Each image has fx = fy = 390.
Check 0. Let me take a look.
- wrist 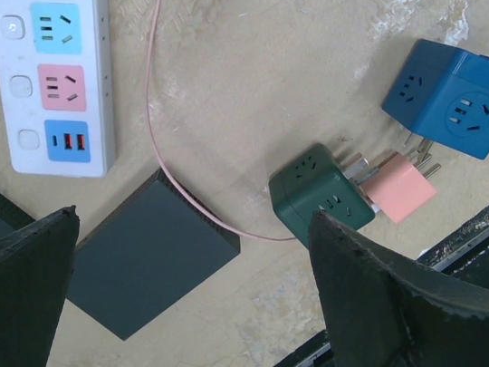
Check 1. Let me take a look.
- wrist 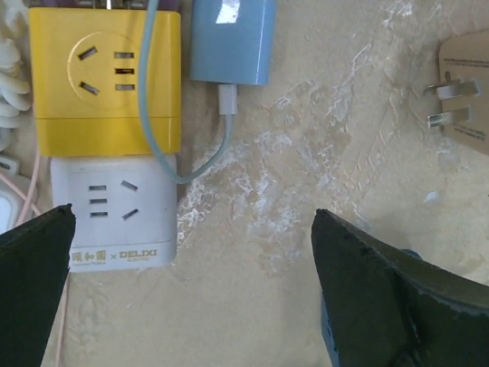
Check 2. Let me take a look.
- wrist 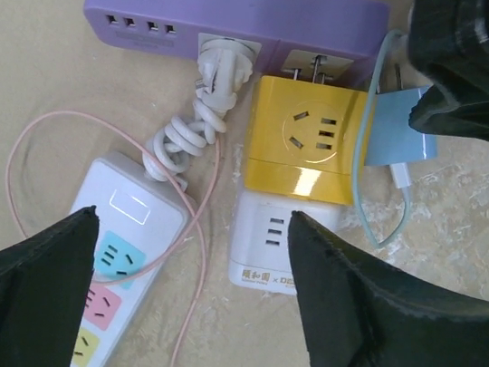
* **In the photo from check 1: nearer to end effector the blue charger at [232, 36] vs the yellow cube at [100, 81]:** The yellow cube
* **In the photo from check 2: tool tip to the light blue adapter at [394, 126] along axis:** 0.079 metres
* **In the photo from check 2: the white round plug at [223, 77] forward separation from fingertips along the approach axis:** 0.085 metres
